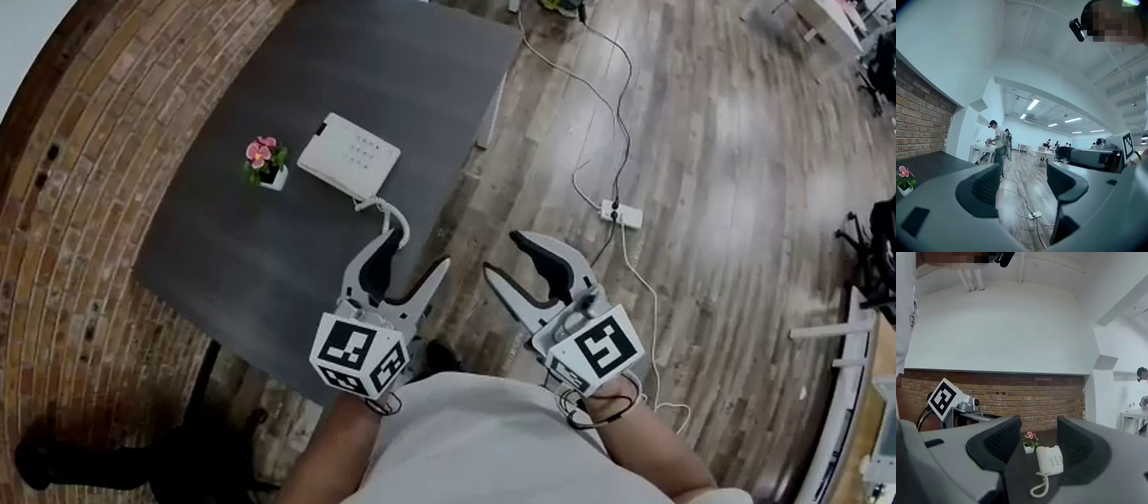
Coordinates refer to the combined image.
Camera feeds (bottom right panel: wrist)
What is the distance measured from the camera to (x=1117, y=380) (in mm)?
1107

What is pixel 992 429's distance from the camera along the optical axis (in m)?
0.07

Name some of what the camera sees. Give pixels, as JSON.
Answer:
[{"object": "telephone", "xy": [1049, 459]}]

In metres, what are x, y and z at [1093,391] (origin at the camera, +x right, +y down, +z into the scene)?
(0.863, 0.187, 0.909)

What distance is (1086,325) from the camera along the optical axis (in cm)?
96.0

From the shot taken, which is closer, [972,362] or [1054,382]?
[972,362]

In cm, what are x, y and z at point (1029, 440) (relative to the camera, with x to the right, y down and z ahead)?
(4.4, 45.1, 60.4)

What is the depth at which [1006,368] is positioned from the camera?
950mm

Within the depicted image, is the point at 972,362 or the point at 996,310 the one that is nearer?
the point at 972,362

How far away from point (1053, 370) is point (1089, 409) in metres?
0.72

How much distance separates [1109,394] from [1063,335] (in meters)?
1.01

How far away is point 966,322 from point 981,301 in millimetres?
424

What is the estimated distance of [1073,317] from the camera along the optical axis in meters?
1.10

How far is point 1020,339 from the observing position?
1000mm

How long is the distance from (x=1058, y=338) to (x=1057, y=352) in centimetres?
20.7

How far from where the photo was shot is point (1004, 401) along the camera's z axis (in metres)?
1.04

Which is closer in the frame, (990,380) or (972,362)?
(972,362)

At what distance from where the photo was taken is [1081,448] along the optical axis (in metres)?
0.05
